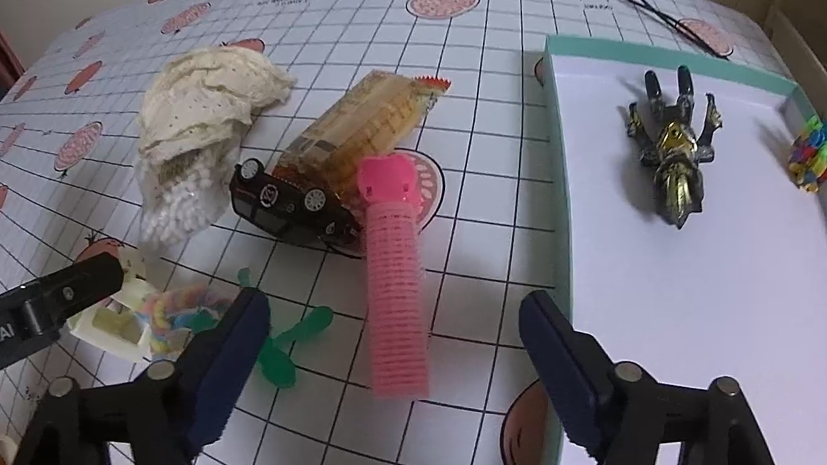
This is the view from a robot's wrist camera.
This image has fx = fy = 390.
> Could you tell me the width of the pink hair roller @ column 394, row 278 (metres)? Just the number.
0.022
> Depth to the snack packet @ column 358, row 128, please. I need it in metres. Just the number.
0.190
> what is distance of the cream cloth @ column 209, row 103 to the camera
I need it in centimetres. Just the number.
18.0
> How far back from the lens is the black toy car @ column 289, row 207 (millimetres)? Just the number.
166
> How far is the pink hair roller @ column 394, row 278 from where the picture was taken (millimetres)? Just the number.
147
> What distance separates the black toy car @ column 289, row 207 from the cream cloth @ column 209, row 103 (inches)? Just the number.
2.9
